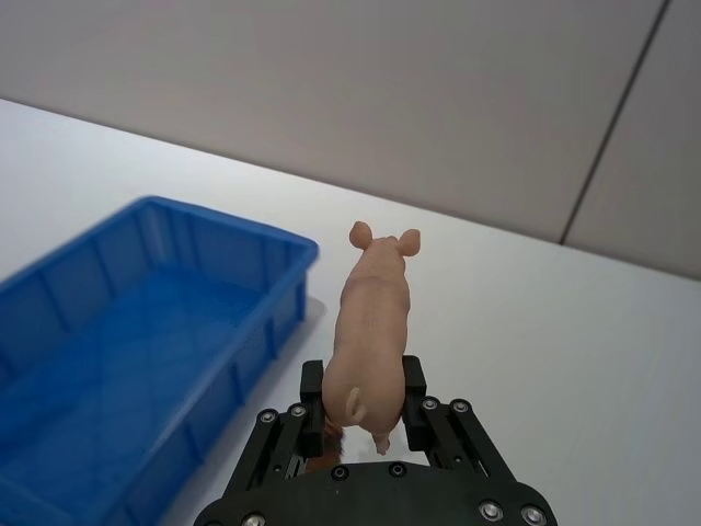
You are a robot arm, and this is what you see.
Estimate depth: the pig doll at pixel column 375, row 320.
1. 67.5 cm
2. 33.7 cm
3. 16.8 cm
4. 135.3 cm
3. 16.8 cm
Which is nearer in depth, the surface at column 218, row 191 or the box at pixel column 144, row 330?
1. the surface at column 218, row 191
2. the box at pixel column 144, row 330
2. the box at pixel column 144, row 330
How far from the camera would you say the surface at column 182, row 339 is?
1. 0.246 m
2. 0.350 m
2. 0.350 m
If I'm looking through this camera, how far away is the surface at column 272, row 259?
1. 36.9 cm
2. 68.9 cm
1. 36.9 cm
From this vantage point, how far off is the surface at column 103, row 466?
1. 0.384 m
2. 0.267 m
2. 0.267 m
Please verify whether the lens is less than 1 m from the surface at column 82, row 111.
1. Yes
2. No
1. Yes
